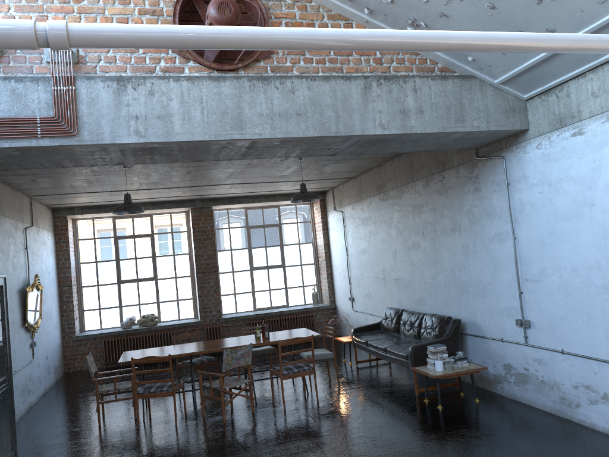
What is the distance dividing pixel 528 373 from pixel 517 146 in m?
2.88

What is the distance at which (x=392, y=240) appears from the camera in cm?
1035

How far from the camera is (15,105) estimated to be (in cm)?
491

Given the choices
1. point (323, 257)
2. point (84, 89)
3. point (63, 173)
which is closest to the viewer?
point (84, 89)

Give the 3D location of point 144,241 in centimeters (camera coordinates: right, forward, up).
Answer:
(-421, 1386, -35)

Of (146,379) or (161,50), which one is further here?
(146,379)

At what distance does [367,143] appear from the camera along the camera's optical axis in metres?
6.25

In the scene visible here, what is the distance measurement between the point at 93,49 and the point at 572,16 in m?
4.55

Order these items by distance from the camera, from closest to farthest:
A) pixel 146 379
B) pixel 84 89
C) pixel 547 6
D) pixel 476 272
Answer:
pixel 547 6 < pixel 84 89 < pixel 476 272 < pixel 146 379

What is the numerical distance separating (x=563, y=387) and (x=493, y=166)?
2866 millimetres

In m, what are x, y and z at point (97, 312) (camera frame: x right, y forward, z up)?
(-5.26, 13.44, -2.13)

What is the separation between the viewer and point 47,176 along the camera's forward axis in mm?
8722

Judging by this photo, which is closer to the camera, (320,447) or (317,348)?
(320,447)

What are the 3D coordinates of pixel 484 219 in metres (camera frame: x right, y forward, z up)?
(2.51, 7.37, 0.13)

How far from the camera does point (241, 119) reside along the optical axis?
5.45 metres

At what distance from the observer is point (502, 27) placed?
17.2ft

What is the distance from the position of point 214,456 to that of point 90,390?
17.4 ft

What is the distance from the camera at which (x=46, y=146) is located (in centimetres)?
496

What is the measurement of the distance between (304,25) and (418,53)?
4.53 feet

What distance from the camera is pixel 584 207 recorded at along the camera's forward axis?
561 centimetres

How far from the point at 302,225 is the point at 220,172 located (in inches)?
210

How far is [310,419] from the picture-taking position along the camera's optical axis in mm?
7031

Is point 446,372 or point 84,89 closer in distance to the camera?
point 84,89
